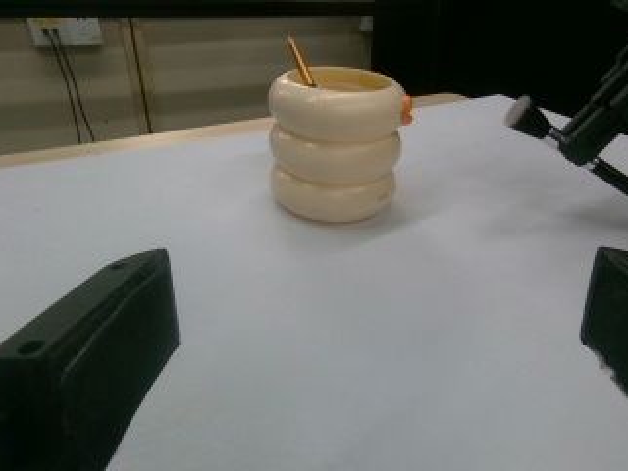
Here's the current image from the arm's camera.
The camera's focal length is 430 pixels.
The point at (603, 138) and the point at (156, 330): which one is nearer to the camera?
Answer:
The point at (156, 330) is nearer.
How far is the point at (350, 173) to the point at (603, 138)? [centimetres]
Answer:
approx 18.1 cm
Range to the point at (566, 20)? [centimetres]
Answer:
Looks like 101.8 cm.
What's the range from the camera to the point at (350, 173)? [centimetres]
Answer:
I'd estimate 30.0 cm.
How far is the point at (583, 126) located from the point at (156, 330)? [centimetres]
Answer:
Estimated: 32.0 cm.
